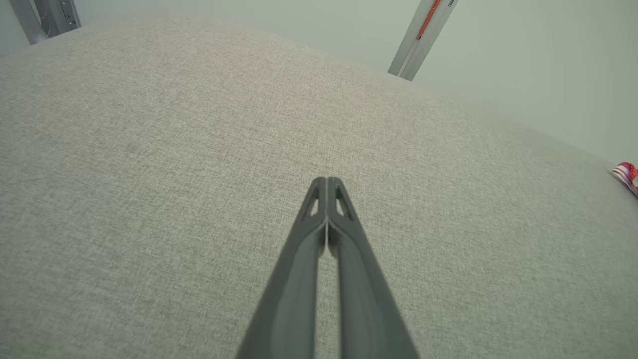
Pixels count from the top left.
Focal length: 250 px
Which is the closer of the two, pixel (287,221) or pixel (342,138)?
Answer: pixel (287,221)
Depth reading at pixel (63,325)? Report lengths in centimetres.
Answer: 10.6 centimetres
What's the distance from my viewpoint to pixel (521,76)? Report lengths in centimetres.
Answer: 66.3 centimetres
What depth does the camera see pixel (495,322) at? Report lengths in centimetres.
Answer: 15.9 centimetres
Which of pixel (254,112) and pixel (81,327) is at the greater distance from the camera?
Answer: pixel (254,112)
